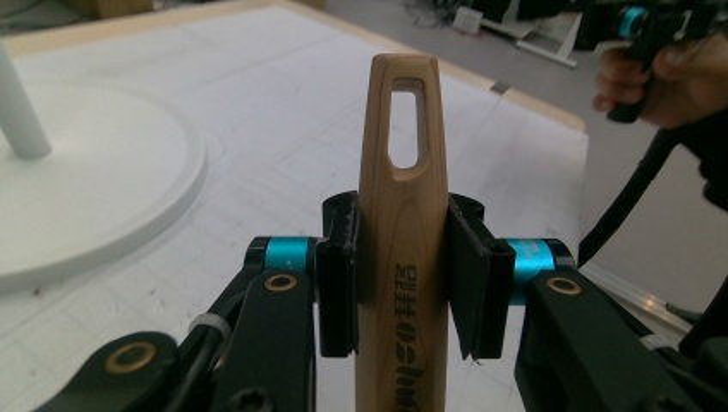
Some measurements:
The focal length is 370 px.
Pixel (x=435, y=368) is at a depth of 8.2 cm.
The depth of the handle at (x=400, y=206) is 7.6 cm.
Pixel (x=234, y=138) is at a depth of 31.2 cm.
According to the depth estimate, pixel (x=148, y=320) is 18.6 cm from the camera.
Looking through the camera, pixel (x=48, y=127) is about 25.8 cm away.
